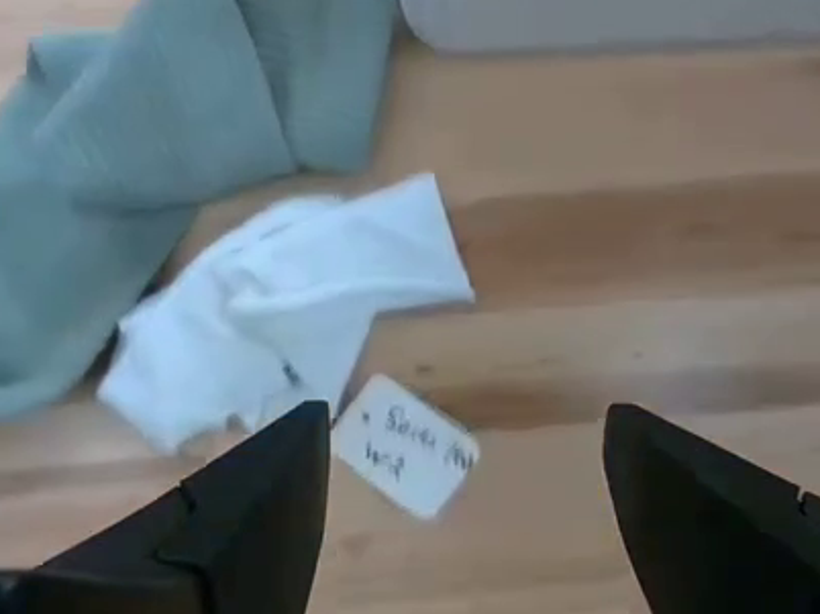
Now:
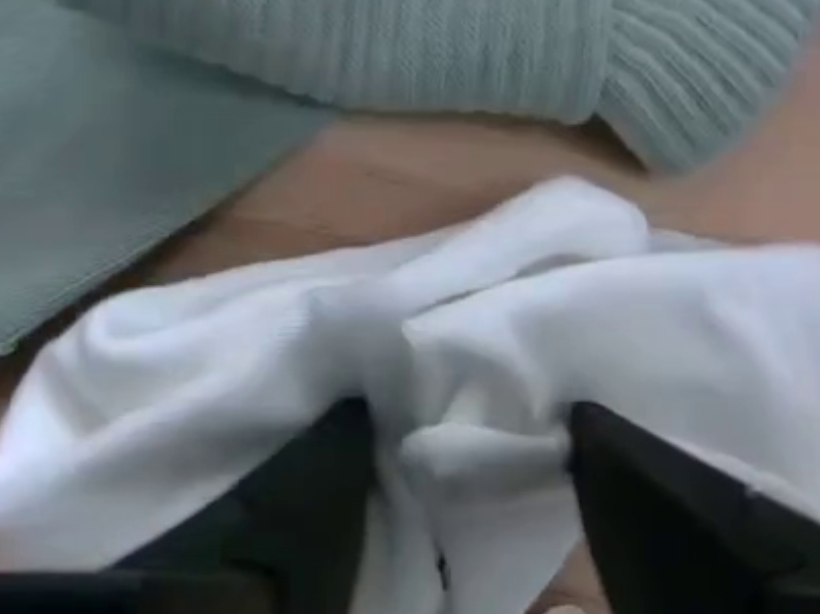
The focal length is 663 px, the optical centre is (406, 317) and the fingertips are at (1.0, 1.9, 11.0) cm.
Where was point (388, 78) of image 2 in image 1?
[207, 187]
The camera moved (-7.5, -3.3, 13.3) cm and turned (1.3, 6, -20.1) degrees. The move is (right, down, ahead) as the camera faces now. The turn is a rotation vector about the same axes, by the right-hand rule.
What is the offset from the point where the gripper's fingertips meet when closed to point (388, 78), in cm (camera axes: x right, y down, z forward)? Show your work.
In image 1: (207, 187)
Lens distortion: small
Corrected for the turn = (207, 187) rotated by (-1.3, -6, 20.1) degrees = (188, 124)
Parallax in x = 188 - 388 = -200 px
Pixels from centre = 188 - 406 = -218 px
Depth = (focal length * move right - pixels from centre * move ahead) / parallax = (663 * (-7.5) - (-218) * 13.3) / (-200) = (-4972.5 - (-2899.4)) / (-200) = -2073.1 / (-200) = 10.4 cm
Right of the camera = (x - centre x) * depth / focal length = (388 - 406) * 10.4 / 663 = -0.3 cm
Down from the camera = (y - centre y) * depth / focal length = (78 - 317) * 10.4 / 663 = -3.7 cm
Offset = (right, down, depth) - fingertips = (-0.3, -3.7, 10.4) - (1.0, 1.9, 11.0) = (-1.3, -5.6, -0.6) cm
If I closed now, would that point be between the fingertips? no
